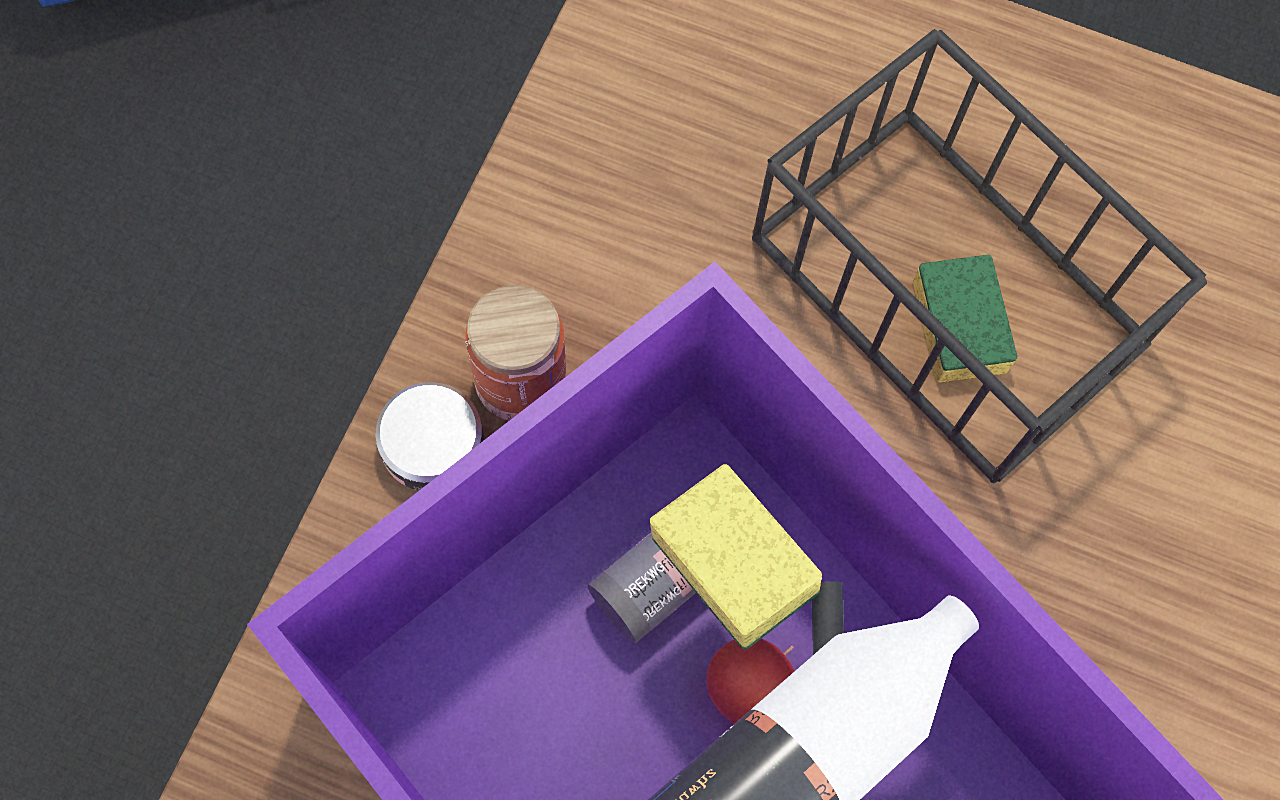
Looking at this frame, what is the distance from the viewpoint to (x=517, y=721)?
1165mm

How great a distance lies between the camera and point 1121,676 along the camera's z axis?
1.191m

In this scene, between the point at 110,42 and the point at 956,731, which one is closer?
the point at 956,731

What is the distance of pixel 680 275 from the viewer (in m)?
1.300

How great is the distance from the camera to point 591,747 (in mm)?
1159

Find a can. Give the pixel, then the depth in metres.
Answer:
(426, 432), 1.209 metres

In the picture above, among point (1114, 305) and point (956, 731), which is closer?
point (956, 731)

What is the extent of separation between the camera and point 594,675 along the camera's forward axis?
3.866 feet

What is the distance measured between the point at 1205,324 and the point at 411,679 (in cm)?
73.1

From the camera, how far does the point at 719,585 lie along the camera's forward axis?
1.013m

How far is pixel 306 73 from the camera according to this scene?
2.384 m

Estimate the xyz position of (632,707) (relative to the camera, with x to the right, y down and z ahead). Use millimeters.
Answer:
(-6, 238, 1171)

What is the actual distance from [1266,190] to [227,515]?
4.697 ft

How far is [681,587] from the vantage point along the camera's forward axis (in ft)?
3.787

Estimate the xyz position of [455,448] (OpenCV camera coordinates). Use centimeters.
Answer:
(-14.7, 3.9, 120.5)

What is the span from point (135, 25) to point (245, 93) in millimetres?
221

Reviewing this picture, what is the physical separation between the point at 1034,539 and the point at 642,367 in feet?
1.224

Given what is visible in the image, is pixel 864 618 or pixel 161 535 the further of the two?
pixel 161 535
